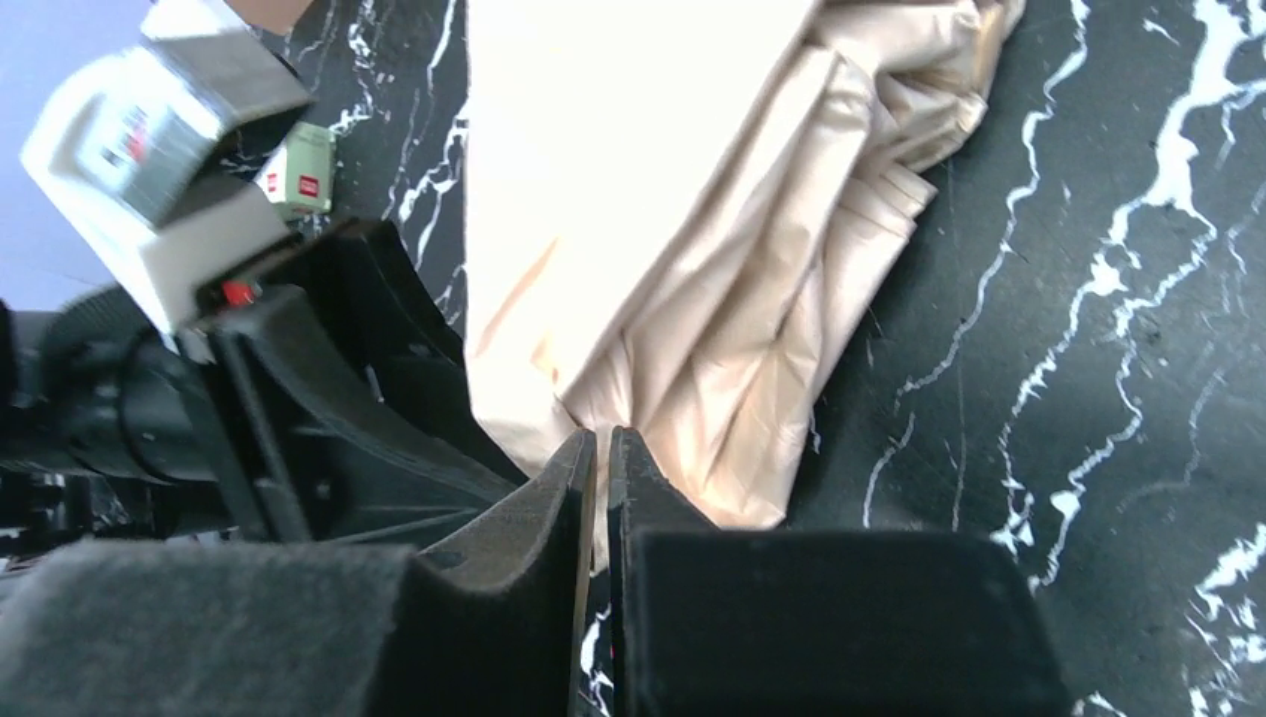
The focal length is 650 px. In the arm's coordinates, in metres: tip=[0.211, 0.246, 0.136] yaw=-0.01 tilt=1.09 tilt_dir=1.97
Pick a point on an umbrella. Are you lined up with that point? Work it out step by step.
Umbrella: at (702, 224)
Going straight down, the gripper lands at: (722, 434)
Gap right in the picture ≈ 0.014 m (measured in the arm's xy plane; from this camera angle, the point appears left of the landing spot)
Gap up in the picture ≈ 0.053 m
Picture right, in the arm's axes = (cos(yaw), sin(yaw)) = (cos(-0.01), sin(-0.01)) = (1.000, -0.010)
Picture up, in the arm's axes = (-sin(yaw), cos(yaw)) = (0.010, 1.000)
Move = gap right × picture right + gap up × picture up = 0.014 × (1.000, -0.010) + 0.053 × (0.010, 1.000) = (0.015, 0.053) m
Target = tip + move = (0.211, 0.246) + (0.015, 0.053) = (0.226, 0.299) m
Distance to move = √(0.015² + 0.053²) = 0.055 m
Lined up (within 0.02 m)? 0.055 ≥ 0.02, so no
